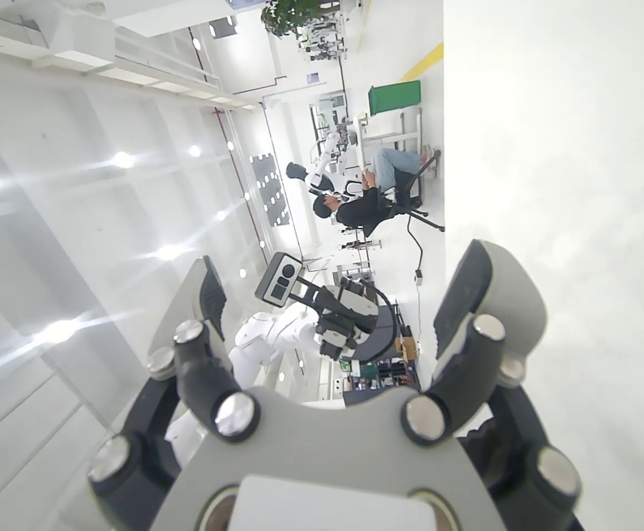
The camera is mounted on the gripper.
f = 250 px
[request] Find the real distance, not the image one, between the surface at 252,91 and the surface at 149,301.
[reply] It's about 578 centimeters.
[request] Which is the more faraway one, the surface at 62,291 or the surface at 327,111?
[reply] The surface at 327,111 sits farther back.
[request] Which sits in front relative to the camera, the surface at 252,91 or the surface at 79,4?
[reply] The surface at 79,4 is closer.
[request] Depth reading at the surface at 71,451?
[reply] 408 centimeters from the camera.
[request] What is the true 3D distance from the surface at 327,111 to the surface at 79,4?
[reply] Just about 480 centimeters.
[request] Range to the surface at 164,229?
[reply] The camera is 550 centimeters from the surface at 164,229.
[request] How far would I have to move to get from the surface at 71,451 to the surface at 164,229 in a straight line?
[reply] About 377 centimeters apart.
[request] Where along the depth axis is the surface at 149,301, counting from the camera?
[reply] 524 centimeters.
